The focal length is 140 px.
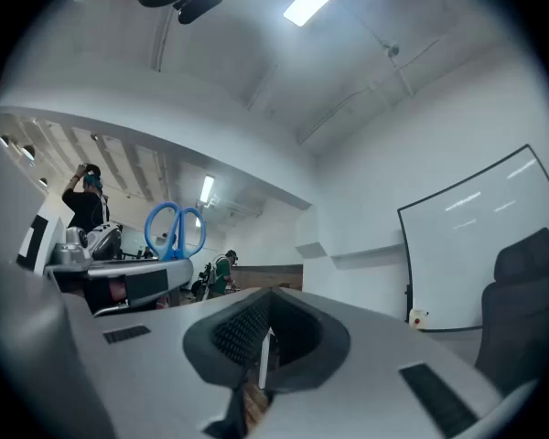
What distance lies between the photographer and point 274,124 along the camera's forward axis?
6.037ft

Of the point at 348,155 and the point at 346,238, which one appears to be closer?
the point at 346,238

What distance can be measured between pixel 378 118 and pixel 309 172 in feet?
4.103

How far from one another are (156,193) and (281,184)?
5205 millimetres

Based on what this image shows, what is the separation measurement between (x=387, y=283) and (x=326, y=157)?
1911 millimetres

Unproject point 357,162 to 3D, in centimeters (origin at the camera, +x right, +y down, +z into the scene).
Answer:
(104.7, -72.3, 151.9)

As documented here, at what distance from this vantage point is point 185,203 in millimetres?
4576

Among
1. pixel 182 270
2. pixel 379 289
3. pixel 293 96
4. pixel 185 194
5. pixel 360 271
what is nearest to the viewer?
pixel 182 270

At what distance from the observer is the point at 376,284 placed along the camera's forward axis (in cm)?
108.9

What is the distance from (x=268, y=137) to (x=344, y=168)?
1096mm

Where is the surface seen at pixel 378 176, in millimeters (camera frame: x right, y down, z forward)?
(1116, -467, 1243)

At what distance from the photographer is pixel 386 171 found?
1170 millimetres

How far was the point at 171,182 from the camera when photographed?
3490mm

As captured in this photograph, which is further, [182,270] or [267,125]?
[267,125]

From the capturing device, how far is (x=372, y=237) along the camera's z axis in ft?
3.766

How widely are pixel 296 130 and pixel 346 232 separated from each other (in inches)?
68.21

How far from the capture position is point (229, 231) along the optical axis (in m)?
5.903

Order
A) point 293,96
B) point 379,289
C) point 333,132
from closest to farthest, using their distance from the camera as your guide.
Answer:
point 379,289, point 293,96, point 333,132

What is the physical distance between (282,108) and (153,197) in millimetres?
5754

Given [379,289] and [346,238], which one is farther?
[346,238]

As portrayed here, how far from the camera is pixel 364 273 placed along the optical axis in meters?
1.235

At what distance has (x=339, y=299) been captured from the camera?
1359mm

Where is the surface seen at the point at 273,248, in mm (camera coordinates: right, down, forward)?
(-27, 556, 2626)
